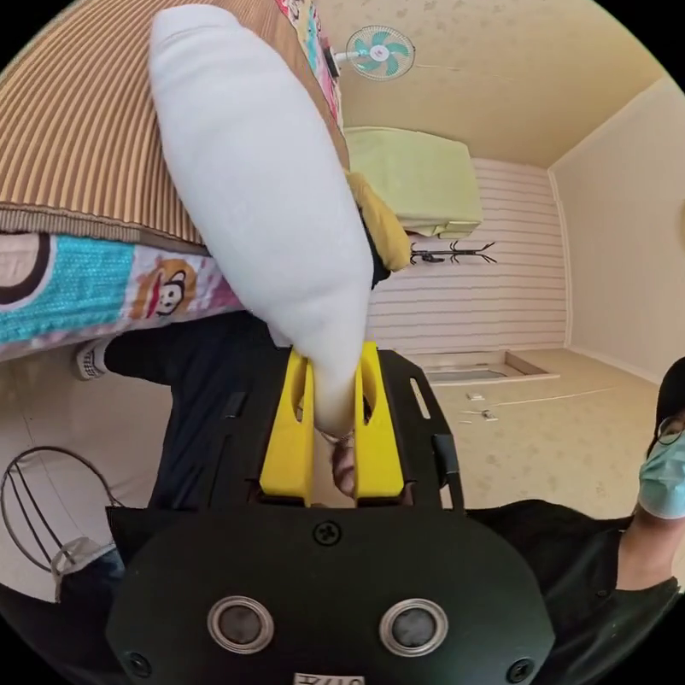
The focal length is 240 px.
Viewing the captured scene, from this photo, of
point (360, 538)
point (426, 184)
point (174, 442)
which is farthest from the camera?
point (426, 184)

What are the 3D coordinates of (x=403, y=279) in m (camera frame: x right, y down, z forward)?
(0.616, -0.634, 2.351)

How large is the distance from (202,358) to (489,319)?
8.788ft

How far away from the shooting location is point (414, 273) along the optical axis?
2.317 metres

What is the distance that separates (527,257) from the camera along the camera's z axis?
2111mm

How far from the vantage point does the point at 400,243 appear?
602 mm

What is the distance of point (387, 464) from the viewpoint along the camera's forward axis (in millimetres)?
68

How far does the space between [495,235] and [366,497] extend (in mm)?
2875

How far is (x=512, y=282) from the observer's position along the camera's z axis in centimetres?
218.9

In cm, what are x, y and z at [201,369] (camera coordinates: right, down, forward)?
(-19.8, 3.7, 30.3)

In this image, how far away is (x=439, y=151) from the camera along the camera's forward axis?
1.707 m

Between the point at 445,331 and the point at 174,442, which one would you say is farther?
the point at 445,331

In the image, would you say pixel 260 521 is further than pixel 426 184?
No

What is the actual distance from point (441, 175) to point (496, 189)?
0.868 m

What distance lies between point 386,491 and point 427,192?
2308 millimetres

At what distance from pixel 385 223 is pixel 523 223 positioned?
2.620 meters

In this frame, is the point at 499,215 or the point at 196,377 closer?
the point at 196,377

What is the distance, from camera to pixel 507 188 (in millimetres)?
1993

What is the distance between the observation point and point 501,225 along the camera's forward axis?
209.2cm

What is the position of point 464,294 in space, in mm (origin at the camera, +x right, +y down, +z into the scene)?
(1254, -500, 2285)

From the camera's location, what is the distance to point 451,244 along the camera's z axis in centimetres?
211.4

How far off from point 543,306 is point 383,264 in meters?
2.672

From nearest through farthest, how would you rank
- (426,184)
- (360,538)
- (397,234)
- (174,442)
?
(360,538) < (174,442) < (397,234) < (426,184)
